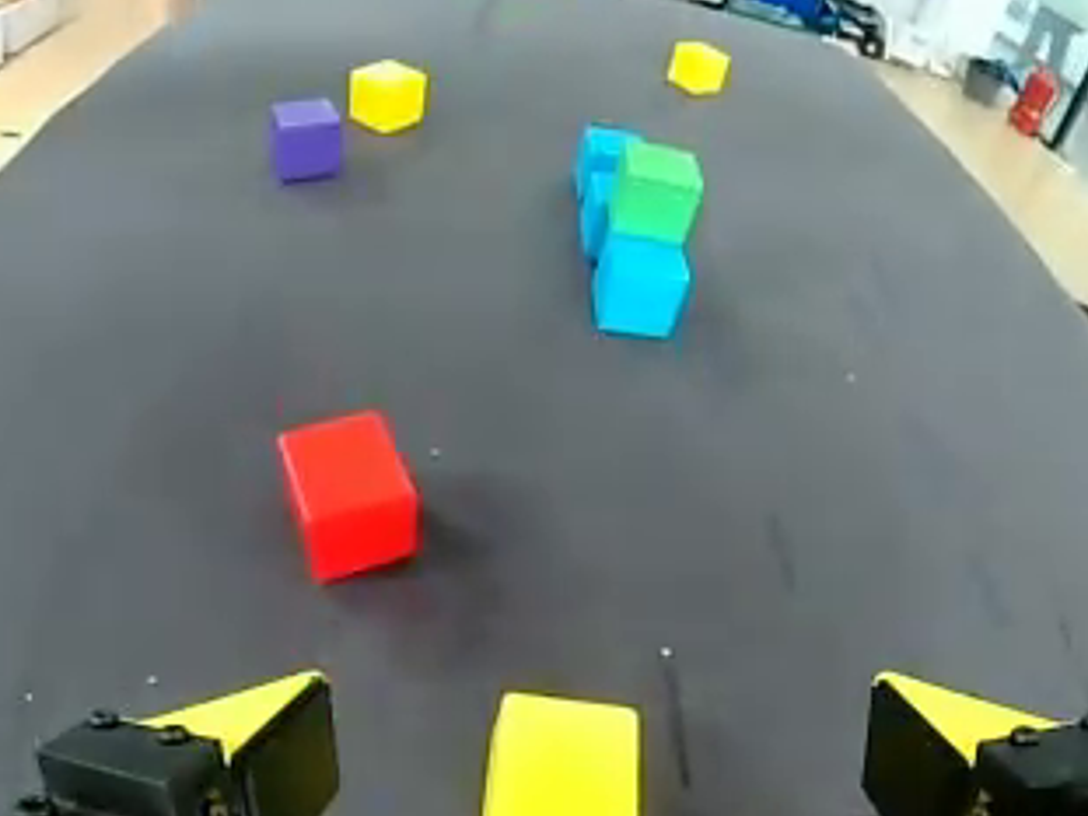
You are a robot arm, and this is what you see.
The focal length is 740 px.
If the arm must stay on the far side of the purple cube at (x=306, y=127) from the yellow cube at (x=561, y=758), which side of the purple cube at (x=306, y=127) should it be on, left or right? Answer in JSON. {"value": "left"}
When swapping the yellow cube at (x=561, y=758) and the purple cube at (x=306, y=127), which object travels toward the right of the frame: the purple cube at (x=306, y=127) or the yellow cube at (x=561, y=758)? Answer in JSON. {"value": "the purple cube"}
If a depth cutoff kept only the closer of the yellow cube at (x=561, y=758) and the purple cube at (x=306, y=127), would the yellow cube at (x=561, y=758) be cut out? Answer in JSON. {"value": "no"}
If this photo were cut into a left photo and a right photo, which one, right or left, would the red cube at (x=351, y=488) mostly be missing from? Answer in JSON. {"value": "right"}
With +z pointing forward from the camera, does the purple cube at (x=306, y=127) have the greater z coordinate compared with the yellow cube at (x=561, y=758)? Answer in JSON. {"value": "yes"}
Someone sees this photo reflected in a mirror. Which half, right or left, should they look at to find the red cube at (x=351, y=488)? Answer in JSON. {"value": "right"}
